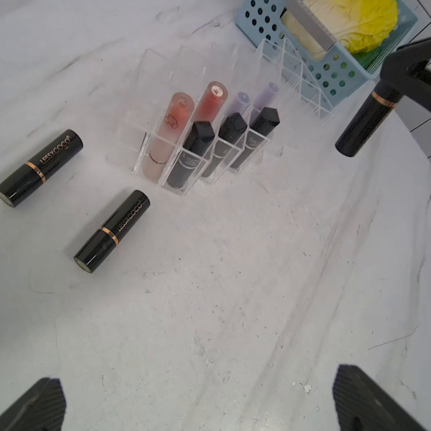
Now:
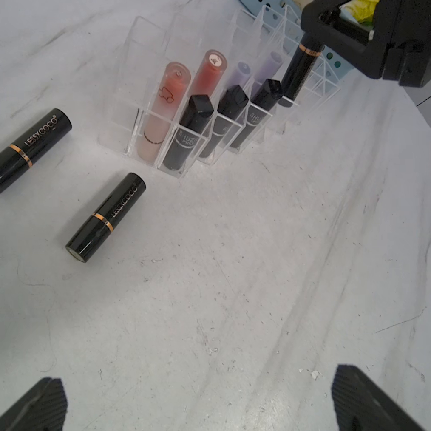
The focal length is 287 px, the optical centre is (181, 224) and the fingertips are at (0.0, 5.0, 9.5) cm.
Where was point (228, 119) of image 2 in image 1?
[228, 143]
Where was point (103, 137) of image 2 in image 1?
[112, 155]
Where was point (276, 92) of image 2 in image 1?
[273, 120]
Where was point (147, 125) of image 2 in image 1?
[152, 147]
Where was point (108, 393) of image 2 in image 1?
[108, 398]
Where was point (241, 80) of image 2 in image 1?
[240, 108]
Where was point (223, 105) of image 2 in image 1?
[223, 131]
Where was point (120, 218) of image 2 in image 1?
[125, 232]
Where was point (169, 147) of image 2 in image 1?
[172, 167]
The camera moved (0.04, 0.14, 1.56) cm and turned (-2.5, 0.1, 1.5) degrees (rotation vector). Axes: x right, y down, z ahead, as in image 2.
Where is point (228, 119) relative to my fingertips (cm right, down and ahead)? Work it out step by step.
Same point in image 1: (228, 143)
Lens distortion: small
Without the rotation = (228, 143) rotated by (2.5, -0.1, -1.5) degrees = (226, 128)
Shift in y = 128 - 119 = 9 px, too small to triangulate
Estimated depth ≈ 24.2 cm
Right of the camera ≈ 3.9 cm
Down from the camera ≈ -8.3 cm
From the fingertips = (right, down, depth) - fingertips = (3.9, -8.3, 24.2) - (0.0, 5.0, 9.5) = (3.9, -13.3, 14.7) cm
Is that point where the fingertips would close? no
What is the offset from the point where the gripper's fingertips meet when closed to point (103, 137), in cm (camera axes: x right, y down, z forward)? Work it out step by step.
Same point in image 1: (112, 155)
Lens distortion: small
Without the rotation = (112, 155) rotated by (2.5, -0.1, -1.5) degrees = (109, 143)
Shift in x = 109 - 103 = 6 px, too small to triangulate
Estimated depth ≈ 26.1 cm
Right of the camera ≈ -7.1 cm
Down from the camera ≈ -7.5 cm
From the fingertips = (right, down, depth) - fingertips = (-7.1, -7.5, 26.1) - (0.0, 5.0, 9.5) = (-7.1, -12.5, 16.6) cm
Is that point where the fingertips would close? no
